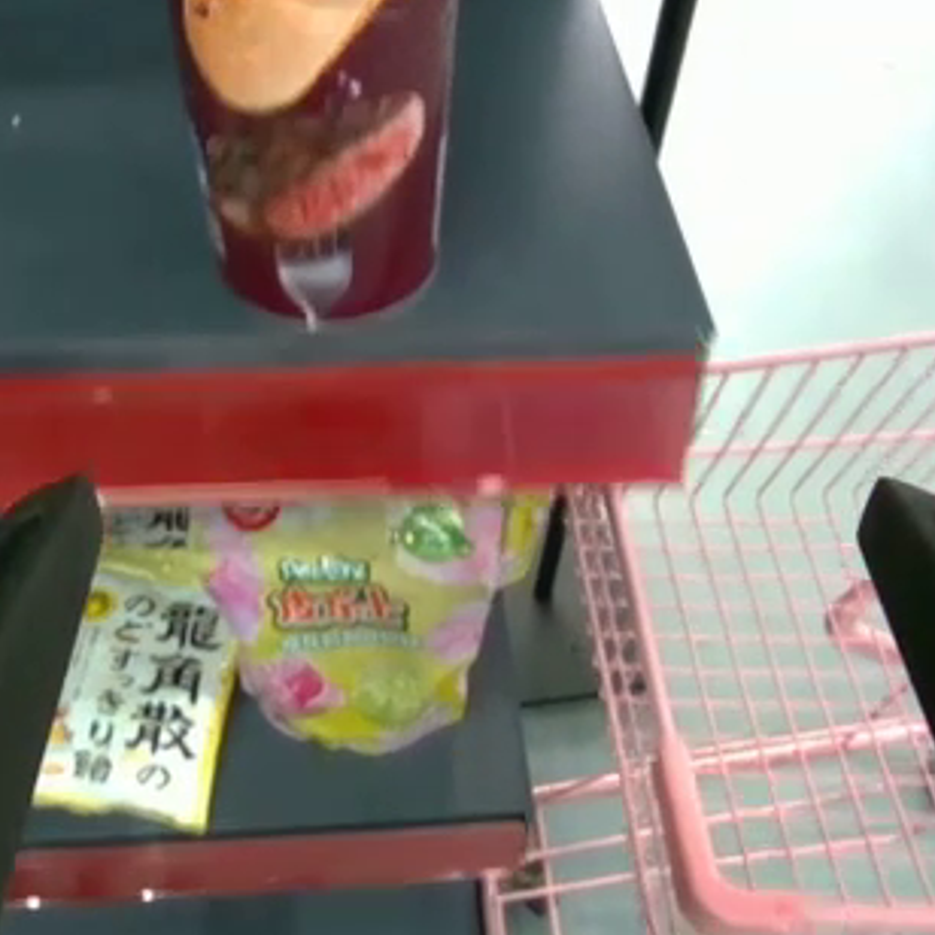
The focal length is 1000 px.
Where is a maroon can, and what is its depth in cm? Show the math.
Position in the image: (311, 150)
Edge pixels: (204, 162), (444, 162)
Span in the image = 444 - 204 = 240 px
Physical span: about 5.9 cm
Distance from the camera = focal length * physical span / span in the image = 1000 * 5.9 / 240 = 24.6 cm
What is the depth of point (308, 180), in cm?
23.6
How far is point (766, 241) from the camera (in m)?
1.83
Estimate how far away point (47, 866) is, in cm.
63.0
